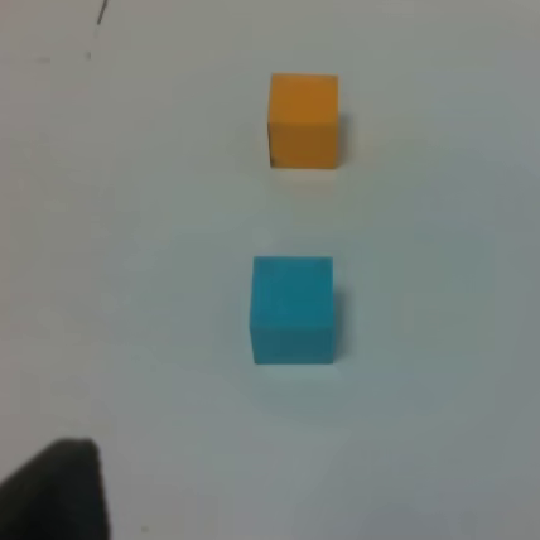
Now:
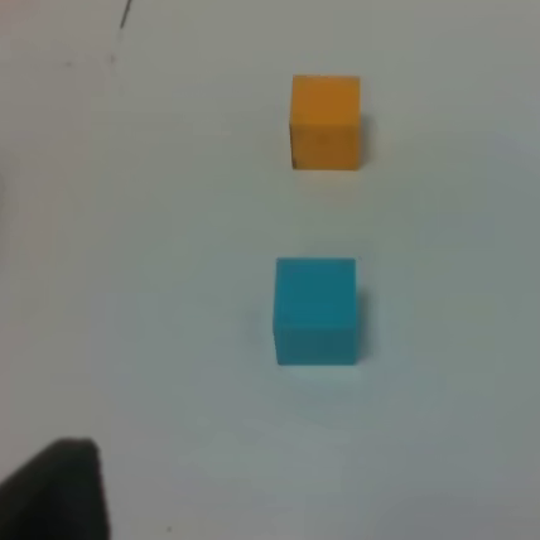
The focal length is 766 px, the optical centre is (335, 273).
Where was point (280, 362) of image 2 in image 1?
[257, 362]
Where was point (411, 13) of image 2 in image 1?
[390, 12]
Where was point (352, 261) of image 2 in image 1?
[329, 260]
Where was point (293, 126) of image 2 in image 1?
[271, 125]
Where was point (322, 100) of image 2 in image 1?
[299, 98]
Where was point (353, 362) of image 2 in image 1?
[331, 361]
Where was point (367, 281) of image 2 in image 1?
[345, 281]
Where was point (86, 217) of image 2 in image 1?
[60, 216]
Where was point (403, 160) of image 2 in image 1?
[381, 159]
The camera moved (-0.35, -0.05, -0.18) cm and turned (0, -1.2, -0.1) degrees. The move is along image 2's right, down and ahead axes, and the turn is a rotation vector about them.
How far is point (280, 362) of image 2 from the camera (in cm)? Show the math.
Match in image 1: (257, 362)
Lens distortion: small
Without the rotation = (257, 362) rotated by (0, 1.2, 0.1) degrees = (273, 362)
Disparity in x = 273 - 280 = -7 px, too small to triangulate
Depth by eye: about 40.2 cm
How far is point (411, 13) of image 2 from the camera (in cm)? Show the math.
Match in image 1: (390, 12)
Lens distortion: small
Without the rotation = (390, 12) rotated by (0, 1.2, 0.1) degrees = (407, 12)
Disparity in x = 407 - 411 = -4 px, too small to triangulate
Depth by eye: about 58.3 cm
